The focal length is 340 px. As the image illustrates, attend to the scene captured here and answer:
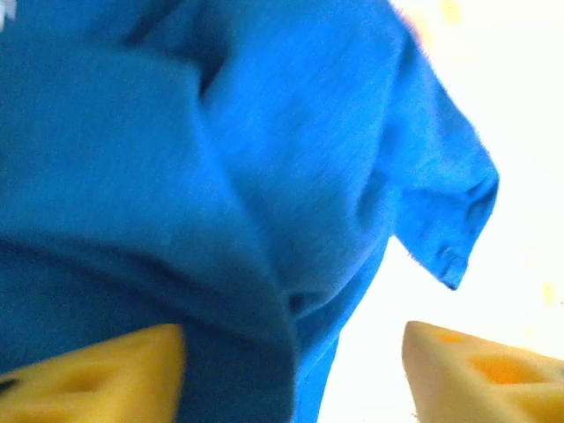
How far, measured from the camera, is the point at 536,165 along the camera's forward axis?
24.8 centimetres

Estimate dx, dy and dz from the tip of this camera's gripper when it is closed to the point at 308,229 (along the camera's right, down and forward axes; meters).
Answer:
(0.006, -0.028, 0.024)

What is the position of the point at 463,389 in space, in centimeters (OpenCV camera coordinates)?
(3.2, 3.2, 6.0)

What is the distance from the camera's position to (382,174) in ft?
0.475

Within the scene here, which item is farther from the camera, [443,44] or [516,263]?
[516,263]

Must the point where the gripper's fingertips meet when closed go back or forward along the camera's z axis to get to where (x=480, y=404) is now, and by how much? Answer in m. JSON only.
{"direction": "back", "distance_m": 0.038}

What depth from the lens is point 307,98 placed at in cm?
12.1

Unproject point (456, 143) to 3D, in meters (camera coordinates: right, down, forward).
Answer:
(0.085, -0.034, 0.168)

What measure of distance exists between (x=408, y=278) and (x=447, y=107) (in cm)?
8.9

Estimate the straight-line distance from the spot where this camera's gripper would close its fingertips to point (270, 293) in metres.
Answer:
0.017

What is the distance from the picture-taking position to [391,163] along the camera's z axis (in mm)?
145

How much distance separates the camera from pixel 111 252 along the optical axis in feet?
0.325

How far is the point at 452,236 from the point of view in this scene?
18.0 cm

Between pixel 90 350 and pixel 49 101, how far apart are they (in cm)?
7.1

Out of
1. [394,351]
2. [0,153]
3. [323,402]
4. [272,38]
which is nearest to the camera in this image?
[0,153]

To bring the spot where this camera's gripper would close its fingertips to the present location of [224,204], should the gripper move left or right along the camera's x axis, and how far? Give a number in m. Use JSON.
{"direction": "left", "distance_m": 0.021}

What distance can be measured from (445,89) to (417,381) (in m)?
0.155

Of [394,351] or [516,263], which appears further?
[516,263]

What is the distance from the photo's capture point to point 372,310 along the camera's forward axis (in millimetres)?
159

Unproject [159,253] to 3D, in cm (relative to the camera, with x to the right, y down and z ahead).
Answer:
(-3.7, 1.2, 10.1)

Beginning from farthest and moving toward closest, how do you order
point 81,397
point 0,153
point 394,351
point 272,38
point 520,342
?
1. point 520,342
2. point 394,351
3. point 272,38
4. point 0,153
5. point 81,397

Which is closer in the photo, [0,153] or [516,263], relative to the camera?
[0,153]

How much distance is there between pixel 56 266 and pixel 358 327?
11.9 centimetres

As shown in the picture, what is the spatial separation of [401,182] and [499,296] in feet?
0.401

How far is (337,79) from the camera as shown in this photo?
12.6cm

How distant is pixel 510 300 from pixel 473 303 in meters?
0.040

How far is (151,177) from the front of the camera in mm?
101
